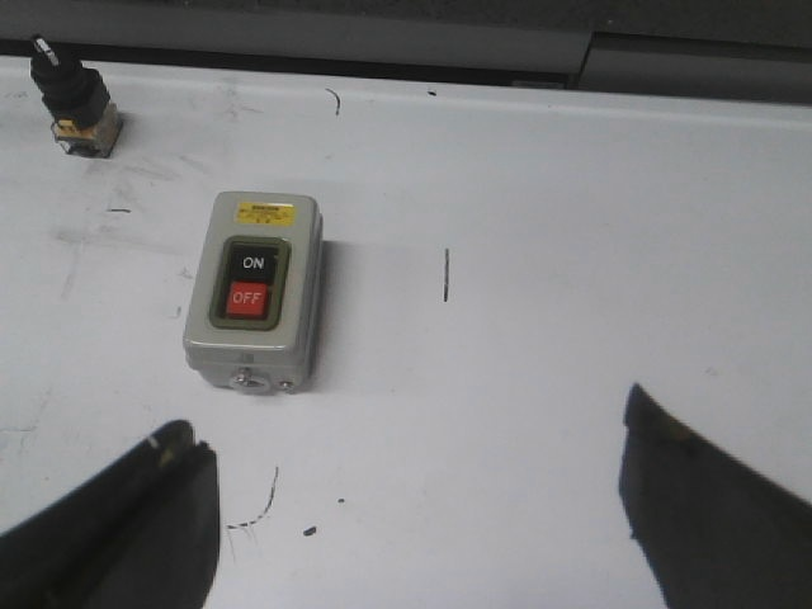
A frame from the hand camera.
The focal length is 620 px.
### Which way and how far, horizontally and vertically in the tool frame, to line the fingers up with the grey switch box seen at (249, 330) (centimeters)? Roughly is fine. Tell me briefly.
Move the gripper 8 cm left and 5 cm down.

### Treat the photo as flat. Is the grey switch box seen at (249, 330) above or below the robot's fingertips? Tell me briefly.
The grey switch box seen at (249, 330) appears above the robot's fingertips in the photo.

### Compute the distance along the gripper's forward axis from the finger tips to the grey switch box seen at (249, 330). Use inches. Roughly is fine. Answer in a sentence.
The approach-axis offset between the TCP and the grey switch box seen at (249, 330) is 7 in.

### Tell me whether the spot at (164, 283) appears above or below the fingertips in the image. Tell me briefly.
In the image, the spot at (164, 283) is above the fingertips.

